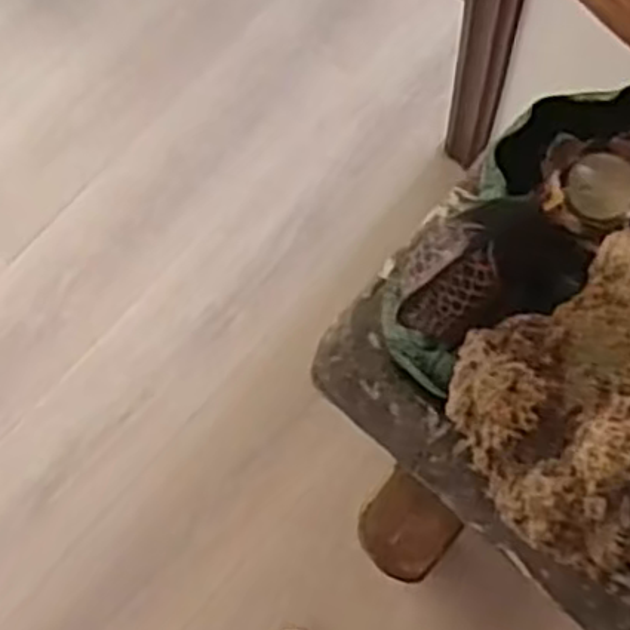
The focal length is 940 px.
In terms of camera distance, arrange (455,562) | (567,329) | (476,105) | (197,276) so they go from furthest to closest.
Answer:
1. (197,276)
2. (455,562)
3. (476,105)
4. (567,329)

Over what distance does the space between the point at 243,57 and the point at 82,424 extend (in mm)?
638

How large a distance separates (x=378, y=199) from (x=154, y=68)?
425 millimetres

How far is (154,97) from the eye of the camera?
4.907 ft

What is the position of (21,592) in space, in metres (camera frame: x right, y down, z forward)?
(-0.402, 0.378, 1.326)

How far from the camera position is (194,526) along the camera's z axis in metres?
1.34

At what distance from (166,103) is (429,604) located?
0.85 meters

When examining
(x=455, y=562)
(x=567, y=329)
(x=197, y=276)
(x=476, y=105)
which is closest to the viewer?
(x=567, y=329)

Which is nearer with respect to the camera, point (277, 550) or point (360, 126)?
point (277, 550)

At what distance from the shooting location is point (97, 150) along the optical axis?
1469 millimetres

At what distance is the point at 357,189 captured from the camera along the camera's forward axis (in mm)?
1447

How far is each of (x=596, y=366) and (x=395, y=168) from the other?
36.33 inches

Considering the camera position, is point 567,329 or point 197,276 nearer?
point 567,329

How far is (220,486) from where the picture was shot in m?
1.36

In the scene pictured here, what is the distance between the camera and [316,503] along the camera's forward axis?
1.32 meters

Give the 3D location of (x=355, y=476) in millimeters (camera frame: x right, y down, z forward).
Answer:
(55, 220, 1312)

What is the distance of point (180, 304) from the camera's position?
4.640 feet

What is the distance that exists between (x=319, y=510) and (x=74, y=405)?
15.13 inches

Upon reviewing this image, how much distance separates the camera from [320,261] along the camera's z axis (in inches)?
55.88

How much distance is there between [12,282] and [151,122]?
1.083ft

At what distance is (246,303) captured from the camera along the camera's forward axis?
1.42m

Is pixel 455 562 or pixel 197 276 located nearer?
pixel 455 562

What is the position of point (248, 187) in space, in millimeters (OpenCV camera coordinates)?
(-105, -201, 1467)
